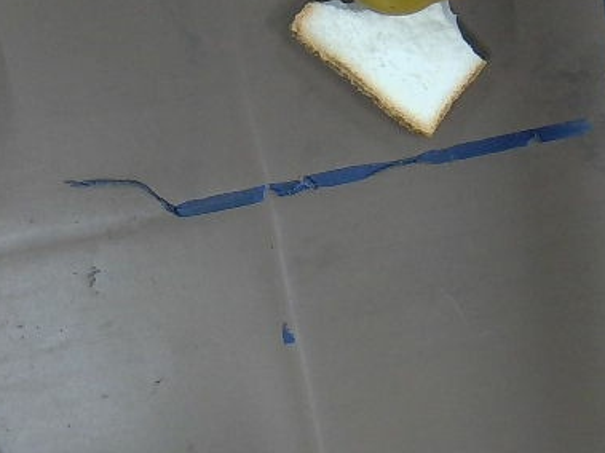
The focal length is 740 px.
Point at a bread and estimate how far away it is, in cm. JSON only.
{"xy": [412, 63], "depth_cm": 44.9}
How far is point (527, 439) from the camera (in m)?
0.517
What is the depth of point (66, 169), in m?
0.467
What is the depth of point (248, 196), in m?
0.475
